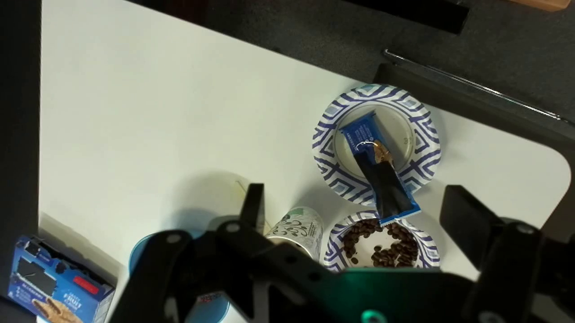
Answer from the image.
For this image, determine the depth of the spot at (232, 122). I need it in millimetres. 474mm
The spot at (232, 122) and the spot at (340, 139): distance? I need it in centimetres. 16cm
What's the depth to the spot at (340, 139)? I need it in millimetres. 437mm
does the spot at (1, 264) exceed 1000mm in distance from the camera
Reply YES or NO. NO
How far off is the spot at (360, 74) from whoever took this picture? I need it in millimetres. 1179mm
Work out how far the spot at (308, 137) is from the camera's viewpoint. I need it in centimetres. 45cm
